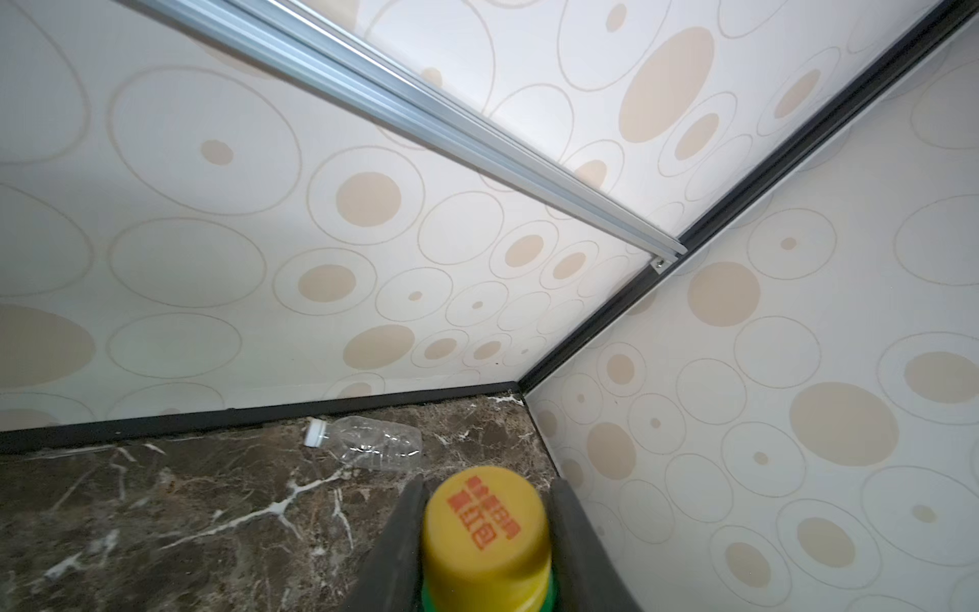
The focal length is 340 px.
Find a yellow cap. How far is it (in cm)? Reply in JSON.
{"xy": [484, 528], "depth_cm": 7.3}
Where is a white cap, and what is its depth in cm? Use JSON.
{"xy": [317, 426], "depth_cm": 45.0}
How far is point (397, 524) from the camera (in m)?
0.07
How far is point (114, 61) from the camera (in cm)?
18.6
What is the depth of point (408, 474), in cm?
51.6
